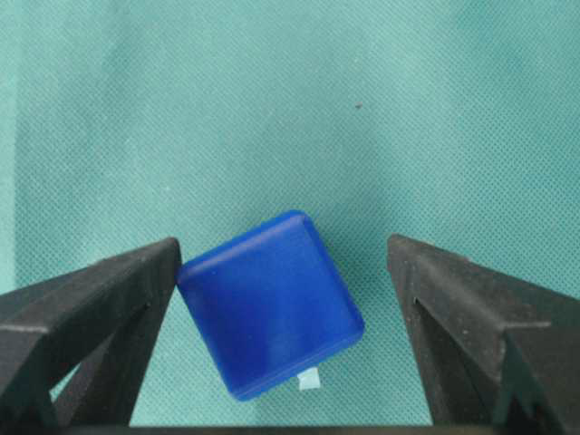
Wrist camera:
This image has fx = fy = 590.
the blue block distance from viewpoint (centimeters): 14.8
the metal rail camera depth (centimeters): Not in frame.
